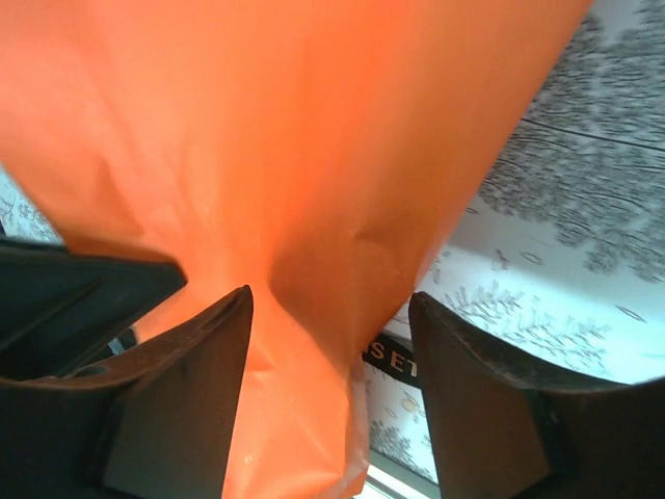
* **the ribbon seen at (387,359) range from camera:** 21.3 centimetres
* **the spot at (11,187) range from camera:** 45.0 centimetres
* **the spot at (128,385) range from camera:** 6.5 centimetres
